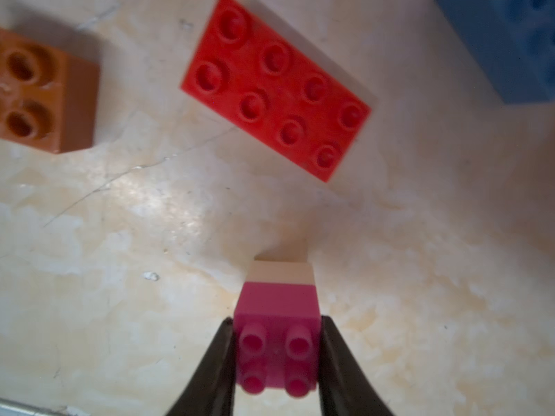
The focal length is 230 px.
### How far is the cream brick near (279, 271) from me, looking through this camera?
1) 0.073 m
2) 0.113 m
2

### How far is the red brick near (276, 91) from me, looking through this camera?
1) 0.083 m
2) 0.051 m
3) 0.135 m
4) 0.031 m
1

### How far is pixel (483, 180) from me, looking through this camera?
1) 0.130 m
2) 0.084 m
1

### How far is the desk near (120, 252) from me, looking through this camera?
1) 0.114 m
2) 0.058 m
1

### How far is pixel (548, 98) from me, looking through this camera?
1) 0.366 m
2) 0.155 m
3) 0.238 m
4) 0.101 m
4

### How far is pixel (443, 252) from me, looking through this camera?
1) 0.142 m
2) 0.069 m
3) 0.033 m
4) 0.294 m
1

